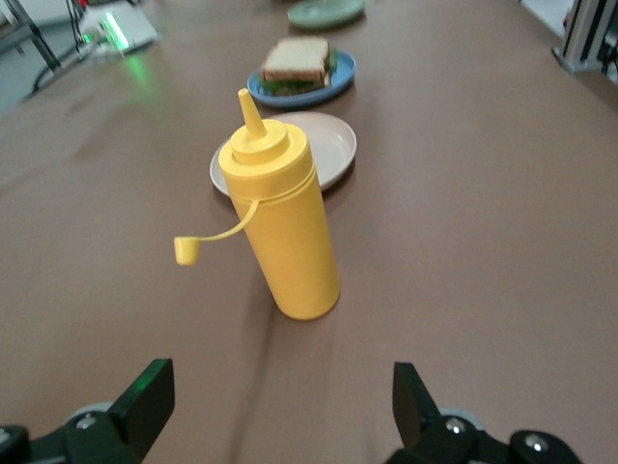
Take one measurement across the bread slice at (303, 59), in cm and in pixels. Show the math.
True span ≈ 11.2 cm
Opposite edges: (267, 58), (329, 60)
Span in the image = √((329 - 267)² + (60 - 58)²) = 62 px
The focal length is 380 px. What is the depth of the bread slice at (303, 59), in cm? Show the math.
Distance from the camera = focal length · true span / span in the image = 380 · 11.2 / 62 = 68.6 cm
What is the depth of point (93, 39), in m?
1.013
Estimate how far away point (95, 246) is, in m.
0.463
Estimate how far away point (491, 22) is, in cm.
73.6
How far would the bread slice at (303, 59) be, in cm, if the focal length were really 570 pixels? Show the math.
Distance from the camera = focal length · true span / span in the image = 570 · 11.2 / 62 = 103.0 cm
